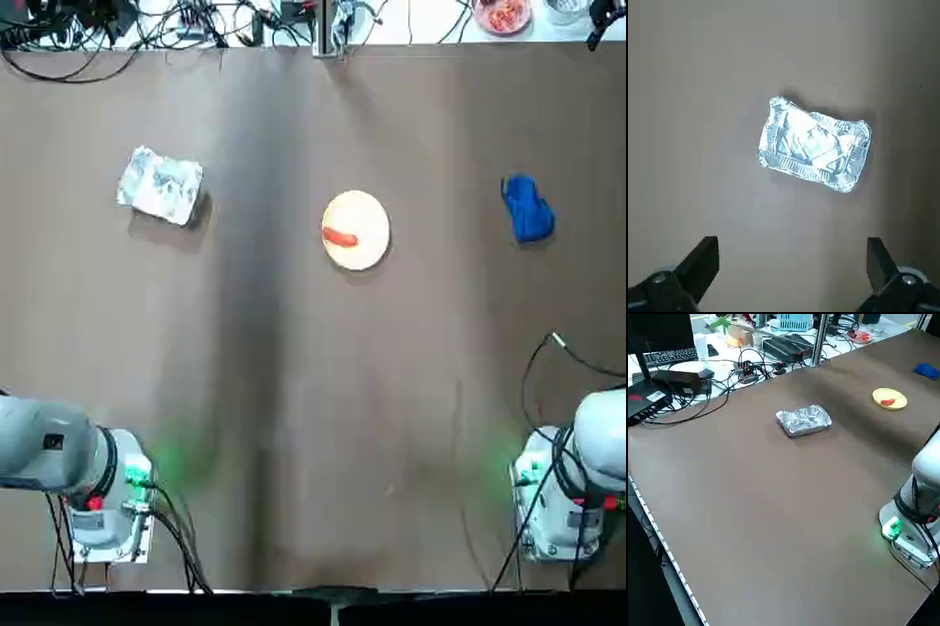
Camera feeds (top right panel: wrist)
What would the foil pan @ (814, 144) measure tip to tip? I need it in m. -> 0.234
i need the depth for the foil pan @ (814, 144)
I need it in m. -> 0.563
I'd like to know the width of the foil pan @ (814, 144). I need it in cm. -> 14.7
